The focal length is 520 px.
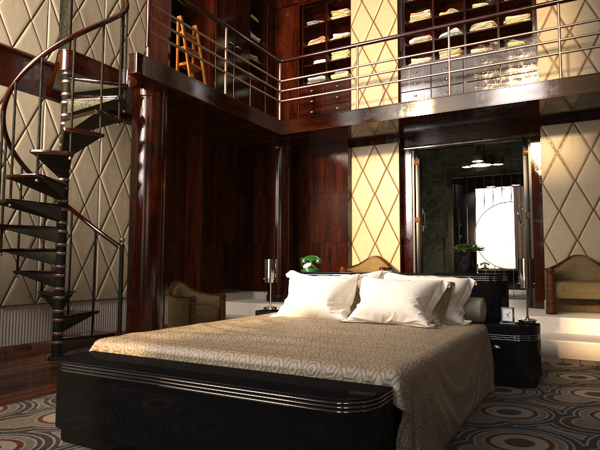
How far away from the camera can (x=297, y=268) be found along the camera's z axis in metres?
6.47

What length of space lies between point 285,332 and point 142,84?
2.79 meters

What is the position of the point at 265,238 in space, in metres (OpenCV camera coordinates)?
(-0.45, 0.18, 6.72)

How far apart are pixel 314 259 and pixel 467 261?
1.18 metres

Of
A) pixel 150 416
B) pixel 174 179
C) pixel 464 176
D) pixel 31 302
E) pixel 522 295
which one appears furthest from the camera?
pixel 464 176

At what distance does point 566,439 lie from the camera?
2.12 meters

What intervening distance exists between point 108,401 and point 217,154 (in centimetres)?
454

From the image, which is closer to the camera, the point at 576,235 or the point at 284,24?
the point at 576,235

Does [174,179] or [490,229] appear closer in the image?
[174,179]

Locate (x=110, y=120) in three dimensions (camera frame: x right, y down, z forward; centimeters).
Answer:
(-145, -79, 397)

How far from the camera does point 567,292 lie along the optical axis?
4.69m

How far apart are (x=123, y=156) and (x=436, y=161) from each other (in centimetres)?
433

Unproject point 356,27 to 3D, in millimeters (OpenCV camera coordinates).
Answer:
(697, -2438, 6407)

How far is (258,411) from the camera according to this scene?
1.62 m

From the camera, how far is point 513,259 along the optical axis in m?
7.14

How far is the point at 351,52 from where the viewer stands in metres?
6.42

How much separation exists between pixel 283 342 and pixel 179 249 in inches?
154

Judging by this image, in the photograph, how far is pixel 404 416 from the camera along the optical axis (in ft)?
5.35

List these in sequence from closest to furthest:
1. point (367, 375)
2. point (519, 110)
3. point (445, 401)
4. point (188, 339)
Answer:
point (367, 375) → point (445, 401) → point (188, 339) → point (519, 110)

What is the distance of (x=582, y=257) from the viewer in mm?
4968

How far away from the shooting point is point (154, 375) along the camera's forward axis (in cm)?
183

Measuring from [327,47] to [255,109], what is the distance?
1831 millimetres
